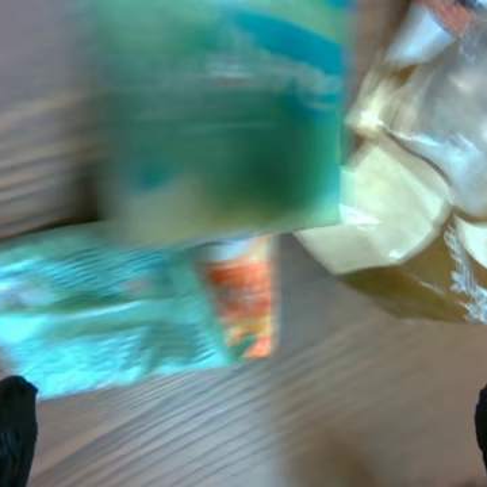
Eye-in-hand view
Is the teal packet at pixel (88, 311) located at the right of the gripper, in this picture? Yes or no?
no
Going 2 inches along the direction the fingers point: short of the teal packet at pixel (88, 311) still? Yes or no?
yes
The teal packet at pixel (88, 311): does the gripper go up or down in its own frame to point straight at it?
down
